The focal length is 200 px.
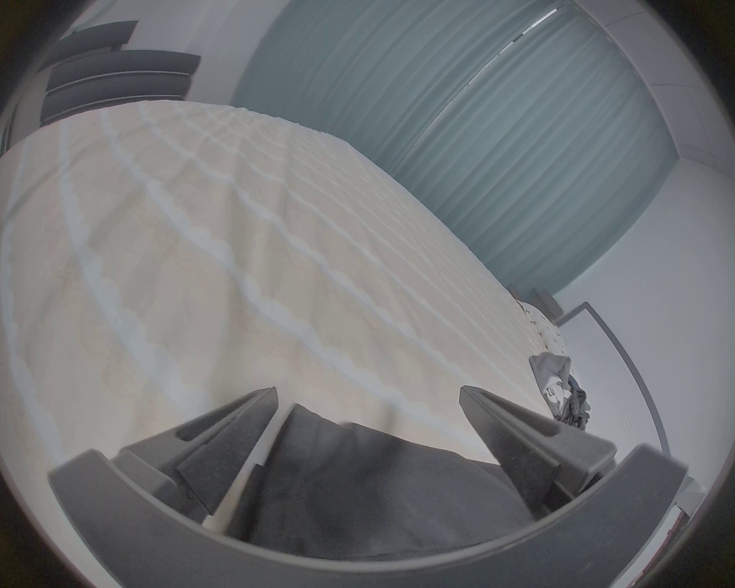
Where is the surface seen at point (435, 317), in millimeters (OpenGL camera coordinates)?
(98, -34, -272)

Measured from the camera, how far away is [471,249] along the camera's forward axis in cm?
137.7

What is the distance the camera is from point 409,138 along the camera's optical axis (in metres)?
1.08

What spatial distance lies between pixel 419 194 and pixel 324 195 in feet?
3.93

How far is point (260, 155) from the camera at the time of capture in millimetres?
258

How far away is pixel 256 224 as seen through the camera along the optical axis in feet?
0.54

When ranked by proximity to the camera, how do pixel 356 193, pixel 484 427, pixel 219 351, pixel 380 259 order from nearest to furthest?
pixel 484 427, pixel 219 351, pixel 380 259, pixel 356 193

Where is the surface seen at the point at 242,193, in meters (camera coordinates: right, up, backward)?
(-0.131, 0.106, -0.175)

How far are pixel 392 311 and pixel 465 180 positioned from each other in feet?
4.48

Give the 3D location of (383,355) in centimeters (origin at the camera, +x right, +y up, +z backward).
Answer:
(1.5, -5.3, -16.9)

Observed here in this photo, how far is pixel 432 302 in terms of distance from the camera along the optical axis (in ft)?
0.97

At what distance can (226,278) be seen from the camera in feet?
0.38

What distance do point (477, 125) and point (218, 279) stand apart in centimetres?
156.4

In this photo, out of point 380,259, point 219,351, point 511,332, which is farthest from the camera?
point 511,332

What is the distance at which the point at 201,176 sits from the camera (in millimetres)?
153

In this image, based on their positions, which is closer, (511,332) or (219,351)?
(219,351)

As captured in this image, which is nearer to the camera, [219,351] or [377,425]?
[219,351]

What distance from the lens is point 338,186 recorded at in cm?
36.4

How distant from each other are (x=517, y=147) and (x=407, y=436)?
1.63 m

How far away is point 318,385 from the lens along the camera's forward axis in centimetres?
11.8

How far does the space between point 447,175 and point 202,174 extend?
1.40m

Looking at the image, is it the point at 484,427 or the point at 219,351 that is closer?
the point at 484,427

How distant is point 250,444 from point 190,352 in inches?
2.25
